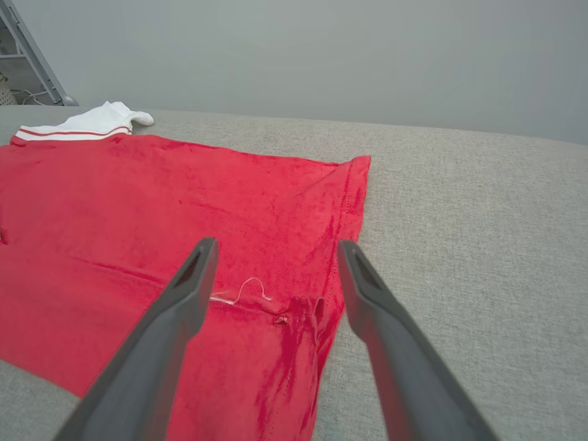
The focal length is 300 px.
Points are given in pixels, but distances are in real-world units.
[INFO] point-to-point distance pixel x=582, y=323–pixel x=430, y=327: 9.6 cm
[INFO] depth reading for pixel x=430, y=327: 19.0 cm
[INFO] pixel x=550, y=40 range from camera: 42.8 cm
